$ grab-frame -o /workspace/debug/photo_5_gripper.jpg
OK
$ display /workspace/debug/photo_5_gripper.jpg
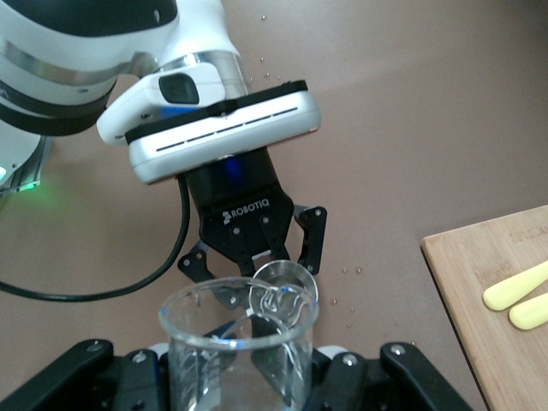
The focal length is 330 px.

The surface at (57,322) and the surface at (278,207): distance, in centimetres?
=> ~42.8 centimeters
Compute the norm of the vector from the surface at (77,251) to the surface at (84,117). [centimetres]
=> ~36.4 centimeters
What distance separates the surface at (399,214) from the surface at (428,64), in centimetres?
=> ~26.0 centimeters
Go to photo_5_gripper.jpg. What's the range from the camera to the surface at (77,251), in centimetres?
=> ~52.2 centimeters
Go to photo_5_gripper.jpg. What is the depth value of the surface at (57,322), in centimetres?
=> ~47.2 centimeters
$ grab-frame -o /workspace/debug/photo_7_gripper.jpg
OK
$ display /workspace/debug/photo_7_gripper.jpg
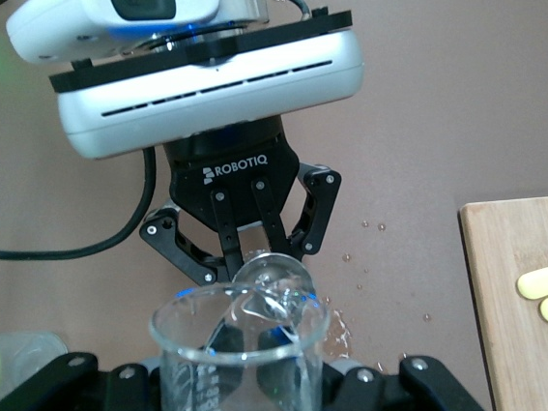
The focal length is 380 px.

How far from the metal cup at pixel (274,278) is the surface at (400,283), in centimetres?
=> ~21.2 centimeters
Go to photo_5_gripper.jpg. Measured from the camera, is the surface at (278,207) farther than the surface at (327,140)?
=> no
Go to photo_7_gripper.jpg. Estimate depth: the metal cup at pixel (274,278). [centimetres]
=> ~19.3 centimeters
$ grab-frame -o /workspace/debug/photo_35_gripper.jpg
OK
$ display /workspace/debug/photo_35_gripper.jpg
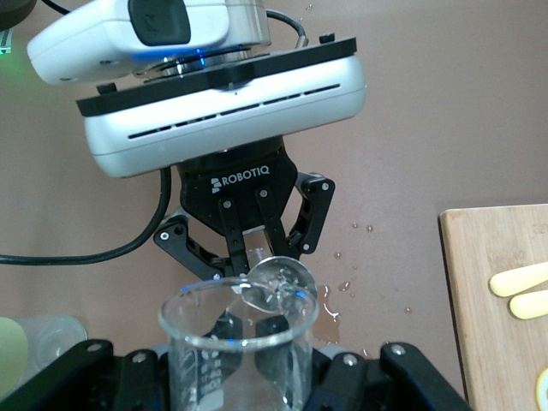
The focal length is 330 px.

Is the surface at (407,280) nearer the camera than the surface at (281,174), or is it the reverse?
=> the surface at (281,174)
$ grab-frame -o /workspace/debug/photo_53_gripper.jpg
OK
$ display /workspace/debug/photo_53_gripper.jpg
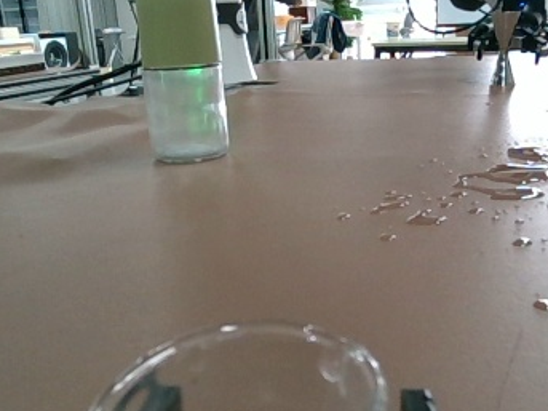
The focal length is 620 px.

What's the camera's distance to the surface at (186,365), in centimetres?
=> ~13.7 centimeters
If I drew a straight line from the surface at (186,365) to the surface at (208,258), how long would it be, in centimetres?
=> ~19.6 centimeters
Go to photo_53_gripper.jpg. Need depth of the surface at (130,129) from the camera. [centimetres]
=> ~74.3 centimeters
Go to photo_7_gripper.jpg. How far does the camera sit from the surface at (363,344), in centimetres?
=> ~35.2 centimeters
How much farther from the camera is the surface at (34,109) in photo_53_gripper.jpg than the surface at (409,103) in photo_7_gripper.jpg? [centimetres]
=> 43.4 centimeters
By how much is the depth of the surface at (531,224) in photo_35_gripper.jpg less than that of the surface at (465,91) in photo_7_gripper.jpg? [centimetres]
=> 6.7 centimeters
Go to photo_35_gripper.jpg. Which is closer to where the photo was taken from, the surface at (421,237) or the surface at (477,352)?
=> the surface at (477,352)
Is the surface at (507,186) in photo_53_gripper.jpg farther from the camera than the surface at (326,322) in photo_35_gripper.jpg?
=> yes
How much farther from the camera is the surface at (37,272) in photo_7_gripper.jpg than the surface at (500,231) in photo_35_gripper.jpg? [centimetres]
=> 8.3 centimeters
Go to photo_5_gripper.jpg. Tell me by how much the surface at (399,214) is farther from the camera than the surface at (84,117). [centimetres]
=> ~17.5 centimeters
